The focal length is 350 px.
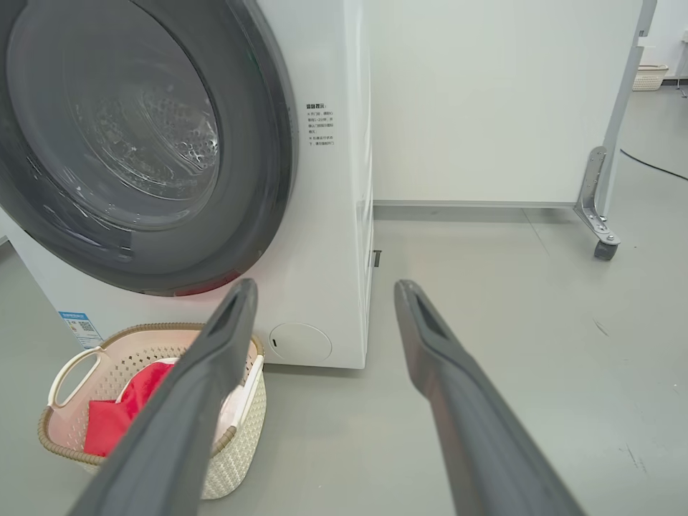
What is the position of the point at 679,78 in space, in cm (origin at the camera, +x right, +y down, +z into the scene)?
(244.5, -131.1, 274.8)

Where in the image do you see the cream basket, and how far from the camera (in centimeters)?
[241, 445], 42.3 centimeters

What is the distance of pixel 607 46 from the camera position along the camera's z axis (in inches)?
31.70

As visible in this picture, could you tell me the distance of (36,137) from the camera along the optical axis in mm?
444

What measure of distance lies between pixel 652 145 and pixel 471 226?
117.3cm

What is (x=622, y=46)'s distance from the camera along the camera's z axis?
0.801 meters

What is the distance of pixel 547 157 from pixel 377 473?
86.6 centimetres

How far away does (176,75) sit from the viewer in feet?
1.289

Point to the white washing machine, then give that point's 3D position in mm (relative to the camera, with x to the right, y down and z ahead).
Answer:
[327,236], at (-24, -28, 463)

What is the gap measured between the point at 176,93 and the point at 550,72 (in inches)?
32.28

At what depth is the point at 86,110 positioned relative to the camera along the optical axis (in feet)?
1.445

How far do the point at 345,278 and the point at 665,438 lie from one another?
0.521 meters

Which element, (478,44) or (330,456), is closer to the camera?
(330,456)

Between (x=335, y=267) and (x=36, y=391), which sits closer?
(x=335, y=267)

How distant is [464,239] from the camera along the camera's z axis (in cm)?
102.5

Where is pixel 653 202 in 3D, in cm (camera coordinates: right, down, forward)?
(95.7, -17.0, 115.9)

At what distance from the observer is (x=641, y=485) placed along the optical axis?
45.4cm

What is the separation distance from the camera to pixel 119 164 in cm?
47.4

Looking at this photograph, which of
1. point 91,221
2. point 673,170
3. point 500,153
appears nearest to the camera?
point 91,221
